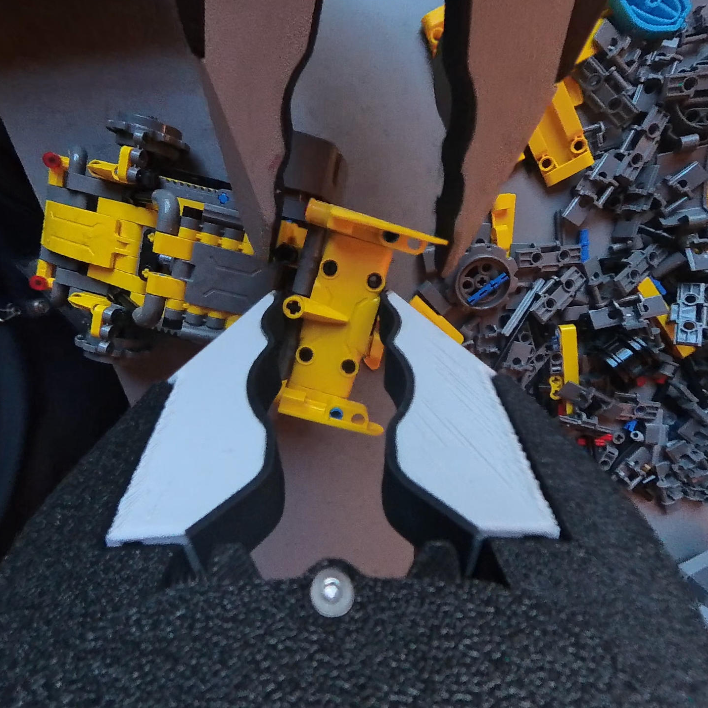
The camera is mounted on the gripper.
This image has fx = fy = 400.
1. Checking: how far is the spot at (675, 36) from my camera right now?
20.7 centimetres
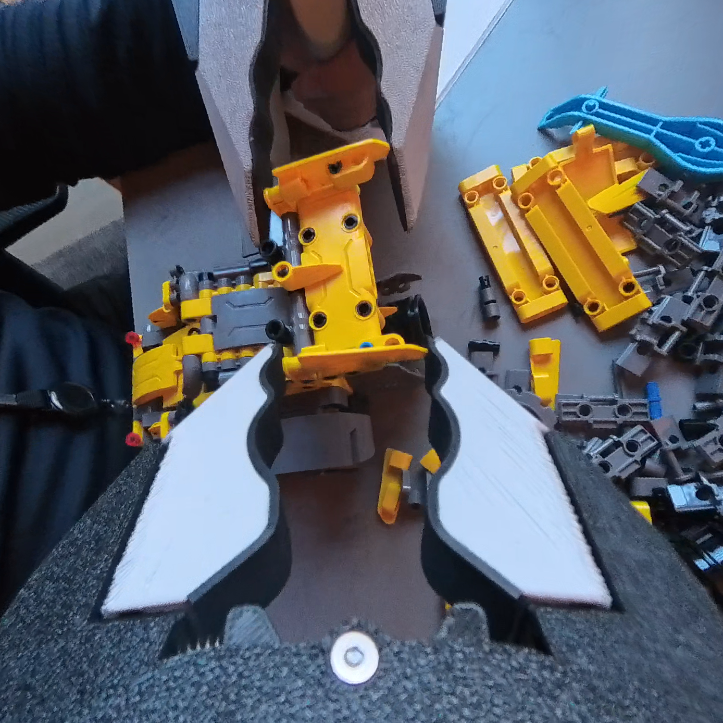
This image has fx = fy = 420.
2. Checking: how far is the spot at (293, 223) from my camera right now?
16.2 centimetres
